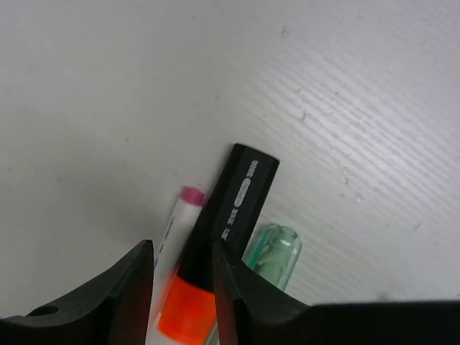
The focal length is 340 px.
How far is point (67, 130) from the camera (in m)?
0.171
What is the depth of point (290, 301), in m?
0.080
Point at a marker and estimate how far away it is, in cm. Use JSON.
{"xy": [231, 200], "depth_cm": 16.0}
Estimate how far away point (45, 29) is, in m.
0.164
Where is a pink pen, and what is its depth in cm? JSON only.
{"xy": [180, 209], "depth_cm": 17.1}
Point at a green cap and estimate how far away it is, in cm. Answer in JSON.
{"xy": [274, 251], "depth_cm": 16.6}
